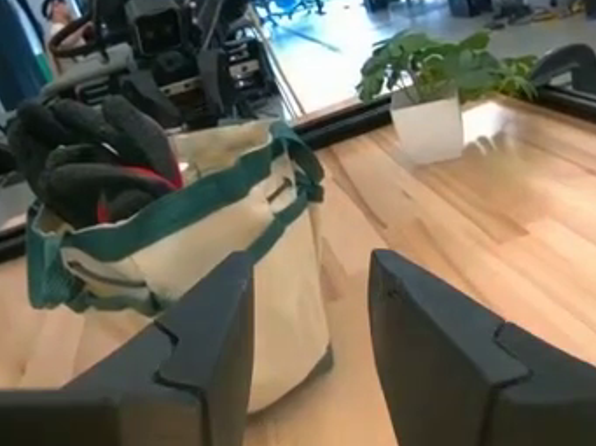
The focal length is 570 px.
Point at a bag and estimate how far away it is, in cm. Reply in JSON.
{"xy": [128, 263], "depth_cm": 29.4}
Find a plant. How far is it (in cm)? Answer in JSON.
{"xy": [423, 62], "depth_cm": 55.7}
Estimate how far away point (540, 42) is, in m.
3.791
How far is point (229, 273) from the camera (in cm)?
9.1
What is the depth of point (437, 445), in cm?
7.6
